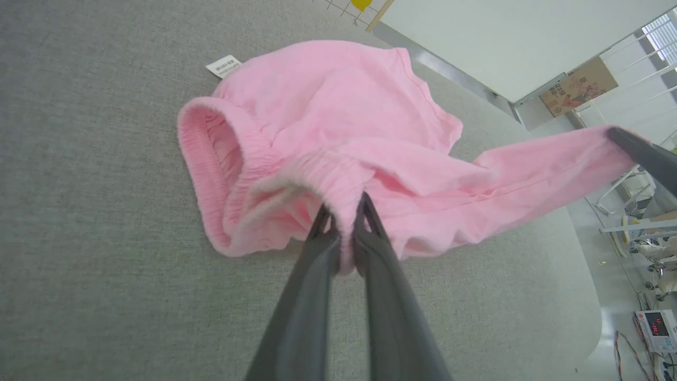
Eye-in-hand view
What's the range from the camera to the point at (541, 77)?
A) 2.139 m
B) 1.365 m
B
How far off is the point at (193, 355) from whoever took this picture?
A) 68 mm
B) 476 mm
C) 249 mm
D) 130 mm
D
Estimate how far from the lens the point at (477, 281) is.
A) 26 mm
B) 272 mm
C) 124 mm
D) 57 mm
B
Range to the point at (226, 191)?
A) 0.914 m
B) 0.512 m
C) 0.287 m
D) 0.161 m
D
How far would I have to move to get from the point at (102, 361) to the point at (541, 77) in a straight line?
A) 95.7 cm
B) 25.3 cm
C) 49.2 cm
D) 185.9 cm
D
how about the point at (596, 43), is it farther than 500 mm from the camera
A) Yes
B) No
A
